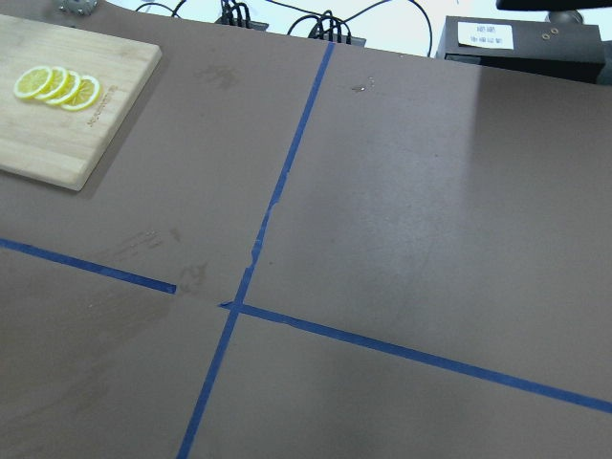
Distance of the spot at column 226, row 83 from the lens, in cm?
59.8 centimetres
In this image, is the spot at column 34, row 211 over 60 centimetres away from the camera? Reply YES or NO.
NO
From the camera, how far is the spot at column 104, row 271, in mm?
478 millimetres
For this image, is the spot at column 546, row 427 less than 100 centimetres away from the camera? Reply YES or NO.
YES
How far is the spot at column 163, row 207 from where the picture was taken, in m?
0.513 metres
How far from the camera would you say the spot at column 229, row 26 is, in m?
0.645 metres
